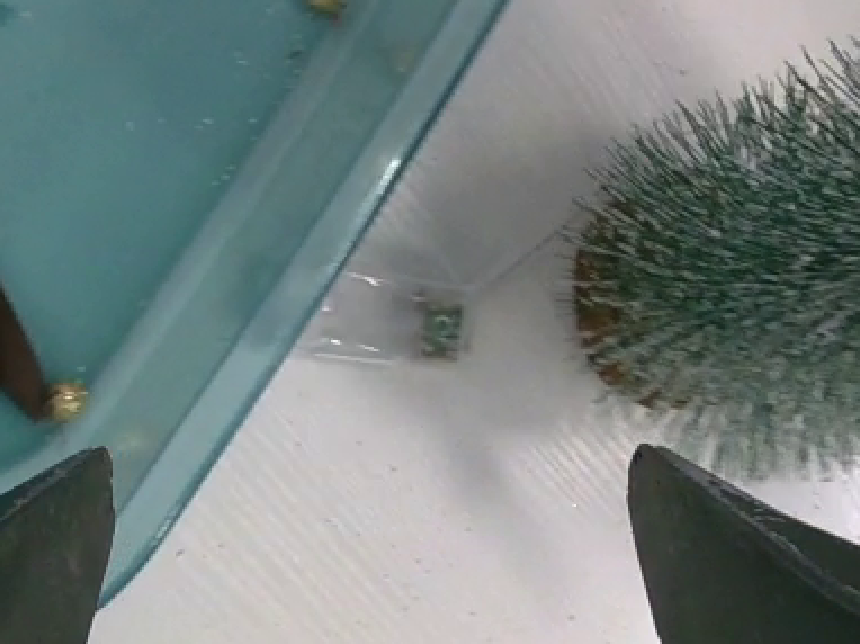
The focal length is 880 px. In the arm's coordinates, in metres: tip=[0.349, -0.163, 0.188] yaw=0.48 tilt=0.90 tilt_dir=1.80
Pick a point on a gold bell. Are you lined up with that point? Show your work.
Gold bell: pixel (70, 395)
Spot straight below the gripper: (234, 406)
Error right in the picture ~ -0.056 m
Error up in the picture ~ 0.005 m
Picture right, in the arm's axes = (cos(yaw), sin(yaw)) = (cos(0.48), sin(0.48)) = (0.887, 0.462)
Picture up, in the arm's axes = (-sin(yaw), cos(yaw)) = (-0.462, 0.887)
Move = error right * picture right + error up * picture up = -0.056 * (0.887, 0.462) + 0.005 * (-0.462, 0.887) = (-0.052, -0.021) m
Target = tip + move = (0.349, -0.163) + (-0.052, -0.021) = (0.297, -0.184) m
Length of the move = sqrt((-0.052)**2 + (-0.021)**2) = 0.056 m
Lined up (within 0.02 m)? 0.056 >= 0.02, so no
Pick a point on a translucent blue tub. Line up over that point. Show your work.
Translucent blue tub: pixel (181, 140)
Spot straight below the gripper: (234, 406)
Error right in the picture ~ -0.018 m
Error up in the picture ~ 0.094 m
Picture right, in the arm's axes = (cos(yaw), sin(yaw)) = (cos(0.48), sin(0.48)) = (0.887, 0.462)
Picture up, in the arm's axes = (-sin(yaw), cos(yaw)) = (-0.462, 0.887)
Move = error right * picture right + error up * picture up = -0.018 * (0.887, 0.462) + 0.094 * (-0.462, 0.887) = (-0.059, 0.075) m
Target = tip + move = (0.349, -0.163) + (-0.059, 0.075) = (0.290, -0.088) m
Length of the move = sqrt((-0.059)**2 + 0.075**2) = 0.095 m
Lined up already (within 0.02 m)? 0.095 >= 0.02, so no
